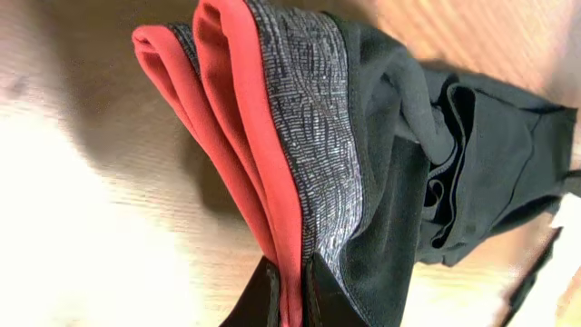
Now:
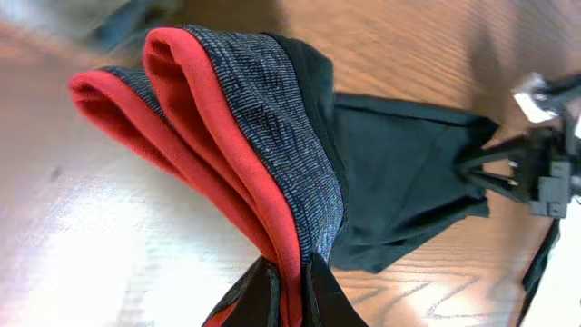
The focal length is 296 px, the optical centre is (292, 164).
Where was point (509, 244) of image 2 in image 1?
[513, 260]
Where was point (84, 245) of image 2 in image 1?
[57, 215]
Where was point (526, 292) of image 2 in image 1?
[510, 308]
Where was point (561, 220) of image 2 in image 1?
[557, 241]
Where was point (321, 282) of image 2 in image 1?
on the gripper
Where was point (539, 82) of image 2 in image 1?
out of view
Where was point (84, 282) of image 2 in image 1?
[48, 272]
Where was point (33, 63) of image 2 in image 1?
out of view
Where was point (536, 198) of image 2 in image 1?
out of view
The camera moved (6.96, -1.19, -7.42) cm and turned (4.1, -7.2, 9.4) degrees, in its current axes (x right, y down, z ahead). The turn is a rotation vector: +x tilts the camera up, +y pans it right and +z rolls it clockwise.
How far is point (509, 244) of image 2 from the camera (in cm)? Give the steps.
In image 1: (513, 260)
Lens distortion: small
Without the rotation = (513, 260) rotated by (-4.1, 7.2, -9.4) degrees = (601, 250)
Disparity in x = 601 − 509 = 92 px
Pixels from centre = 601 − 292 = 309 px
Depth = (focal length × move right − pixels from centre × move ahead) ÷ disparity = (296 × 6.96 − 309 × (-7.42)) ÷ 92 = (2060.16 − (-2292.78)) ÷ 92 = 4352.94 ÷ 92 = 47.3 cm
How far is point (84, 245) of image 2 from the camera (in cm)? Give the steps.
In image 1: (57, 215)
Lens distortion: small
Without the rotation = (57, 215) rotated by (-4.1, 7.2, -9.4) degrees = (121, 264)
Disparity in x = 121 − 84 = 37 px
Pixels from centre = 121 − 292 = -171 px
Depth = (focal length × move right − pixels from centre × move ahead) ÷ disparity = (296 × 6.96 − (-171) × (-7.42)) ÷ 37 = (2060.16 − 1268.82) ÷ 37 = 791.34 ÷ 37 = 21.4 cm
